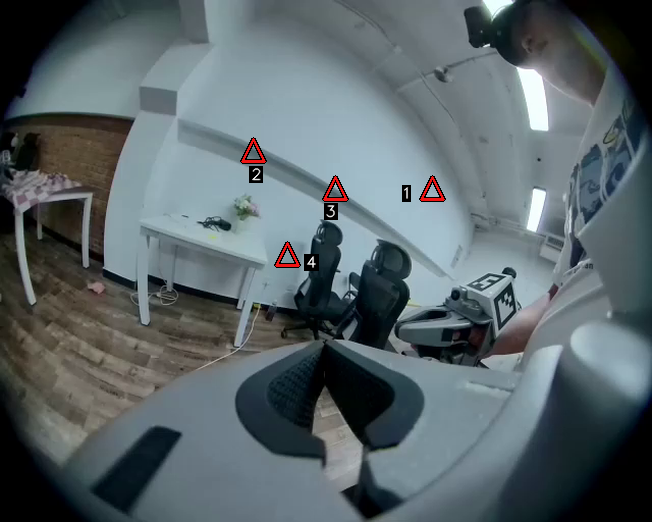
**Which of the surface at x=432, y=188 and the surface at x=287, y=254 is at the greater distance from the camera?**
the surface at x=432, y=188

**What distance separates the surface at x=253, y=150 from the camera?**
1.14 m

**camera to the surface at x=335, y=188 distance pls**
1.44 m

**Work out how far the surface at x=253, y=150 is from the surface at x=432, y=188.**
2.49 m

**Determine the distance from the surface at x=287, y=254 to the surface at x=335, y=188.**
0.83 m

